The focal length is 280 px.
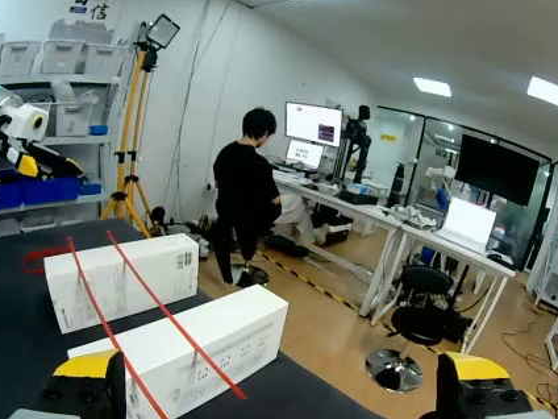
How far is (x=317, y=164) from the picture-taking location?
254.1 centimetres

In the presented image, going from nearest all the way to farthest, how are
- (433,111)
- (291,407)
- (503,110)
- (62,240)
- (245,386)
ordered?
(291,407), (245,386), (62,240), (503,110), (433,111)

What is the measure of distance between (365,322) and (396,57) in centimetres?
346.3

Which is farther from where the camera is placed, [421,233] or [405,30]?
[405,30]

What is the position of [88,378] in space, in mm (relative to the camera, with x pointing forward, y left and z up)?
(61, 62, -52)

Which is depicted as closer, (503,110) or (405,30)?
(405,30)

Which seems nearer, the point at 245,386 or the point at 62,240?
the point at 245,386

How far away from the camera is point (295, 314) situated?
1.787 metres

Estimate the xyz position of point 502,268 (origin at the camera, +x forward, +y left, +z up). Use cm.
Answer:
(120.3, -130.0, -30.3)

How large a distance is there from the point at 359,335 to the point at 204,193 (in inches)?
87.46

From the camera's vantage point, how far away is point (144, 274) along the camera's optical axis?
411mm

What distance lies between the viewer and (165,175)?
2596mm

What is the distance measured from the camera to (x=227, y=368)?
0.962ft

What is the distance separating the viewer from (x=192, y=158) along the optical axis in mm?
2805

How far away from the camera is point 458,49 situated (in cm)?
223.3

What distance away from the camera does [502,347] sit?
158.2 cm

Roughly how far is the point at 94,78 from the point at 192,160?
4.930 ft

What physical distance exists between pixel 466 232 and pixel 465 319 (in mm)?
909

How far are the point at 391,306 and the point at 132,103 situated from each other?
247.8 cm

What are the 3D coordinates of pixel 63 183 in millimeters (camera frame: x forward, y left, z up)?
(1406, 1397, 207)

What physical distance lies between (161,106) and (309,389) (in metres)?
2.618

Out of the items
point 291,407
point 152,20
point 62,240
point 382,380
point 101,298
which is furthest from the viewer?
point 152,20

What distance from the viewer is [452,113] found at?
15.867 feet
